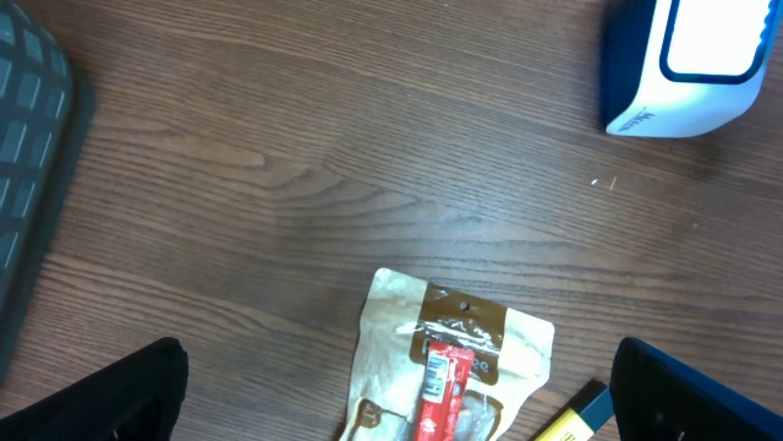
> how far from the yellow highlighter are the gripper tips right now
29.1 cm
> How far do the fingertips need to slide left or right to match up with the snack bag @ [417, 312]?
right 1.9 cm
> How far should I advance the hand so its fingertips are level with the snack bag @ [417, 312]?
18.1 cm
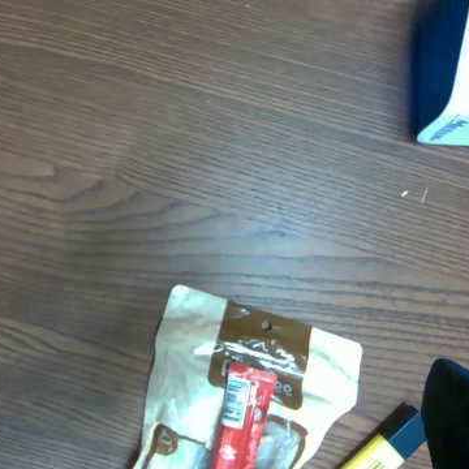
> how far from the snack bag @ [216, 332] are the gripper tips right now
22.4 cm
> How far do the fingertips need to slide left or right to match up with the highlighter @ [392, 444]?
right 15.0 cm
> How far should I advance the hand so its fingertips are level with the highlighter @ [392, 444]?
14.2 cm
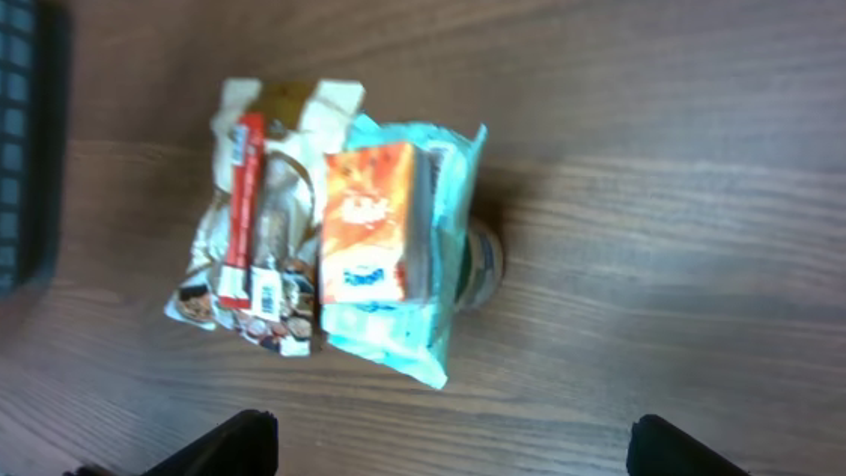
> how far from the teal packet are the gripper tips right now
14.7 cm
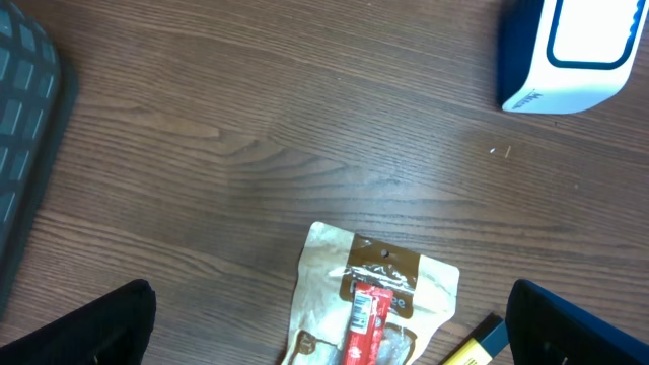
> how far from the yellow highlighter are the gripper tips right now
29.1 cm
